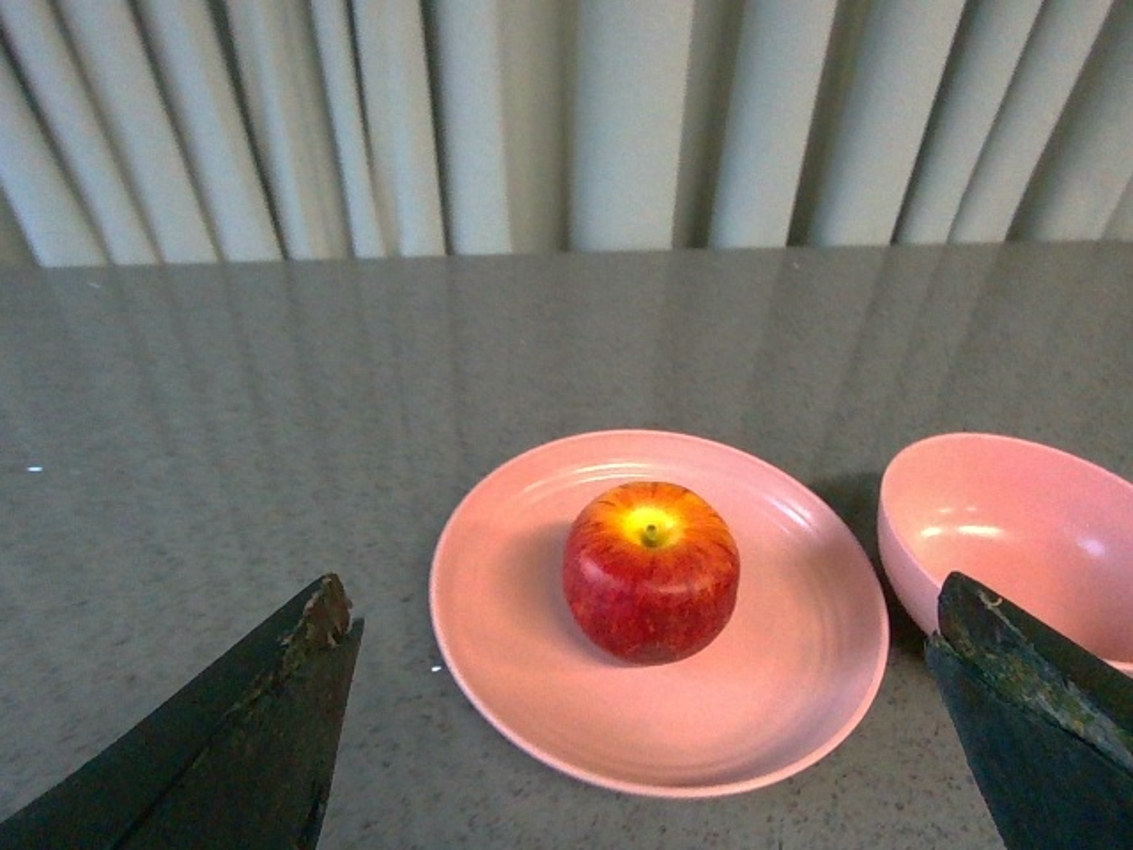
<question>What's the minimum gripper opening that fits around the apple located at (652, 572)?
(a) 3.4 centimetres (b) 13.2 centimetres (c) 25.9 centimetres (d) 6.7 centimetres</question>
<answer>d</answer>
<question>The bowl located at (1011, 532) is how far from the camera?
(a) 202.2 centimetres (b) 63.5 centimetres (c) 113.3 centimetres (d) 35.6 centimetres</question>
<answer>d</answer>
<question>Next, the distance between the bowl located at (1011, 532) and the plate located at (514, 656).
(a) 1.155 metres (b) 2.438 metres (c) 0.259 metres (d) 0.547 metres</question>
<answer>c</answer>
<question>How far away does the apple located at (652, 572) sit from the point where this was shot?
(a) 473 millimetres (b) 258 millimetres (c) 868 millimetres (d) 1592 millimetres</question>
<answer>b</answer>
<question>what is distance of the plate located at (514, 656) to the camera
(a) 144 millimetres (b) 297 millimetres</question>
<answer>b</answer>
